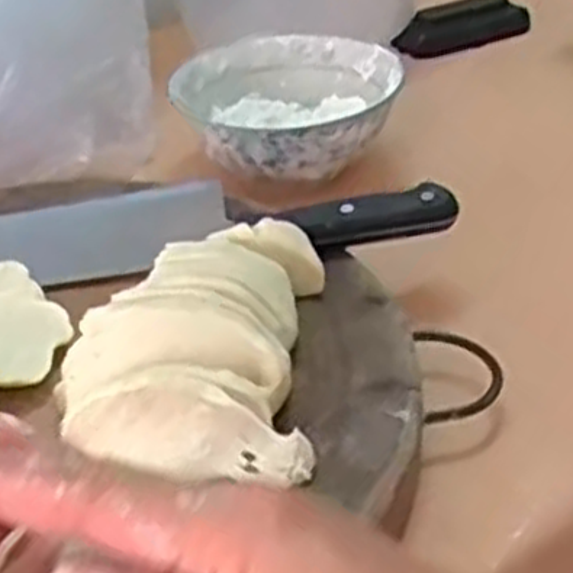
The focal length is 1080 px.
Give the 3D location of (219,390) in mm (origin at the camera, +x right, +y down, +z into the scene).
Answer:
(-26, 41, 425)

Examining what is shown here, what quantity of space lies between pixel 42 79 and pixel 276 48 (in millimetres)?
163

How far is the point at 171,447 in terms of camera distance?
42.3cm

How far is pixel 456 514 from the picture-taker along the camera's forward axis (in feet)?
1.52

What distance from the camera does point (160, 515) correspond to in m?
0.25

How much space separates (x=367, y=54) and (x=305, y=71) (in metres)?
0.05

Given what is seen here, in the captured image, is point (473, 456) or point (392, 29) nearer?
point (473, 456)

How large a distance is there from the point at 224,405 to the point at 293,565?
18.4 centimetres

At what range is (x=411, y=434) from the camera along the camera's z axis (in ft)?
1.43

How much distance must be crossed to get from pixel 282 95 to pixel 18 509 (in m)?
0.53

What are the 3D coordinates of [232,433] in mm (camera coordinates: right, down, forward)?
(-21, 57, 420)

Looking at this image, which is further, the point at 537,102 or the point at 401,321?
the point at 537,102

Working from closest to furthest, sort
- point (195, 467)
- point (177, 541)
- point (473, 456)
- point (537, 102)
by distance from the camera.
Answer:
1. point (177, 541)
2. point (195, 467)
3. point (473, 456)
4. point (537, 102)

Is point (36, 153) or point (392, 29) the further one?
point (392, 29)

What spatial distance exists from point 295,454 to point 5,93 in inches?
14.77

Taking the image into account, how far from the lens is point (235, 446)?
0.42m

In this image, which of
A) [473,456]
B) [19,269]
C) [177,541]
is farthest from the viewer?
[19,269]

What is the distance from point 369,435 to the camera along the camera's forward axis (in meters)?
0.44

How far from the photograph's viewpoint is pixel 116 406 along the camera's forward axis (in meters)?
0.42

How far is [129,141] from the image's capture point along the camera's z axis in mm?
731

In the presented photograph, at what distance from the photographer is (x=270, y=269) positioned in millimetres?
503

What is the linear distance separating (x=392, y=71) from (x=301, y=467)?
369 mm

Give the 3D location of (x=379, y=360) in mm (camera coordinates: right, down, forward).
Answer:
(40, 32, 475)
